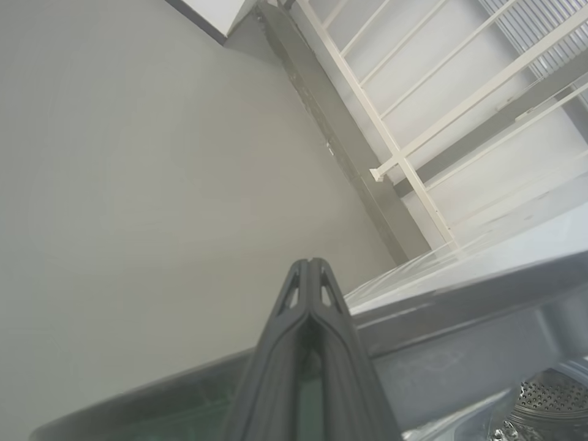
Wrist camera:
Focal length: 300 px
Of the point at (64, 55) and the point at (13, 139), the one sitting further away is the point at (64, 55).
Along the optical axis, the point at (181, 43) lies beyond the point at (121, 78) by 0.184 m.
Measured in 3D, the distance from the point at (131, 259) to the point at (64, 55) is 0.519 m.
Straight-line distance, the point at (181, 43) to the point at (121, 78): 0.287 m.
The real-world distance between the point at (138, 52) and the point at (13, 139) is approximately 0.429 m.
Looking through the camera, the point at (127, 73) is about 0.794 m away.
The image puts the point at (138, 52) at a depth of 0.842 m.
